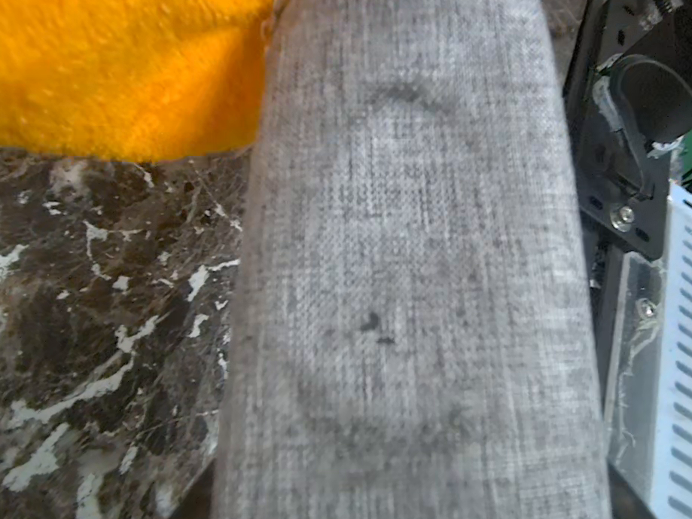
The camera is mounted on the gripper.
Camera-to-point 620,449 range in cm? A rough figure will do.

24 cm

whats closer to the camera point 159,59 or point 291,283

point 291,283

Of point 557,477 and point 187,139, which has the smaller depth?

point 557,477

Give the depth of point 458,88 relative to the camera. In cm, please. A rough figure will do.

9 cm

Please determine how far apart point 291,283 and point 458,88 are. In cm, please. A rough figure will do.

4 cm

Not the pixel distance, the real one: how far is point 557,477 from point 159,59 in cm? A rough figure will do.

10 cm

